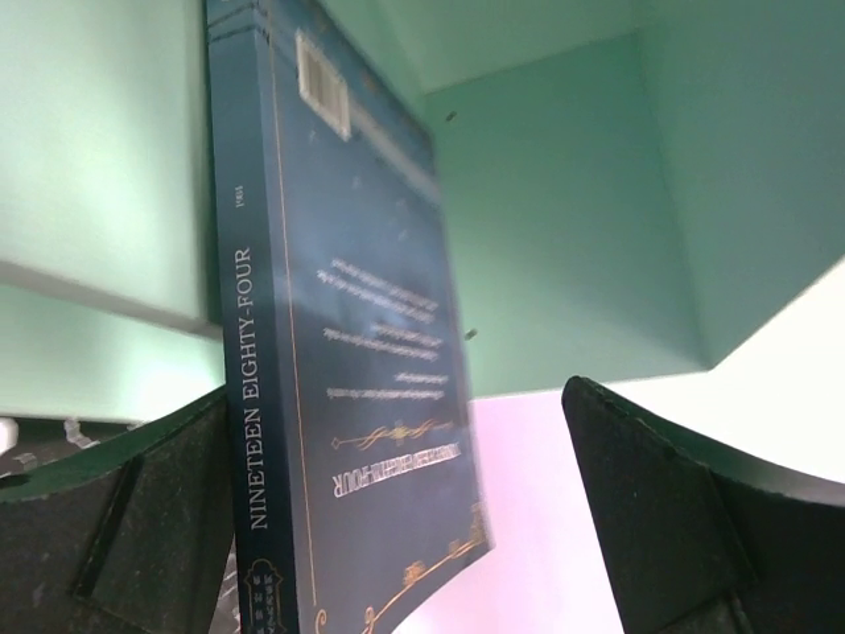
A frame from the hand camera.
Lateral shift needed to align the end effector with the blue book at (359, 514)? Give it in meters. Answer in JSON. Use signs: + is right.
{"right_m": -0.014}
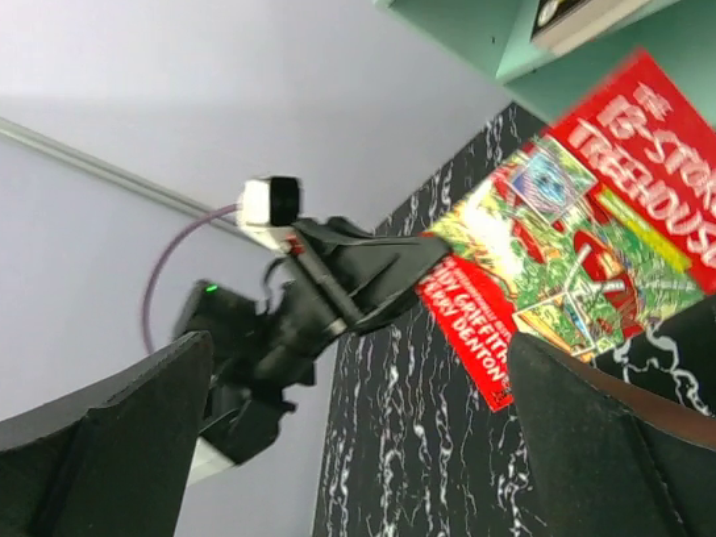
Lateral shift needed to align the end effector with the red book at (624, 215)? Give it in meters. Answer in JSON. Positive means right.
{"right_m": 0.160}
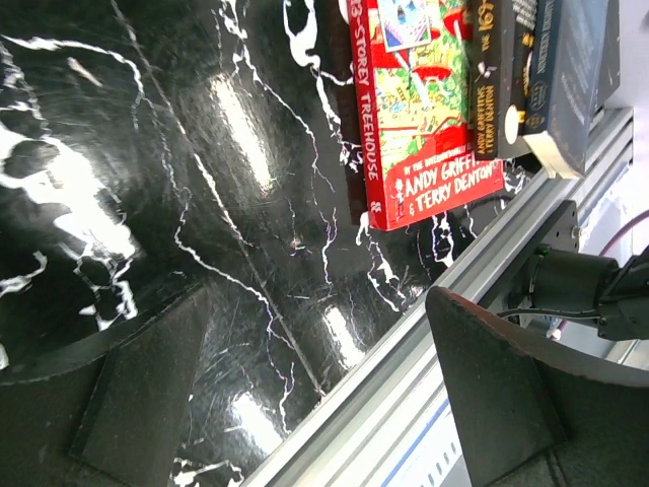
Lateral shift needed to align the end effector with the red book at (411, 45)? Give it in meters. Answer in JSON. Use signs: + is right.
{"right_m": 0.047}
